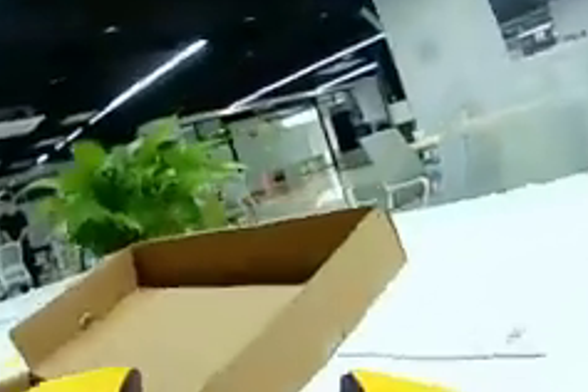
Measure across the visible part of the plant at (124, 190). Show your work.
True span ≈ 34.1 cm
Edge pixels: (47, 210), (230, 163)
Span in pixels = sqrt((230 - 47)^2 + (210 - 163)^2) = 189 px
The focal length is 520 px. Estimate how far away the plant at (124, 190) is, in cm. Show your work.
Depth = focal length * true span / span in pixels = 520 * 34.1 / 189 = 93.8 cm
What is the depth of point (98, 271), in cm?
46.6
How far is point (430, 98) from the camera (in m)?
5.241
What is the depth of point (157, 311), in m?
0.416
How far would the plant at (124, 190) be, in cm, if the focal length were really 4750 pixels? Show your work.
Depth = focal length * true span / span in pixels = 4750 * 34.1 / 189 = 857.0 cm
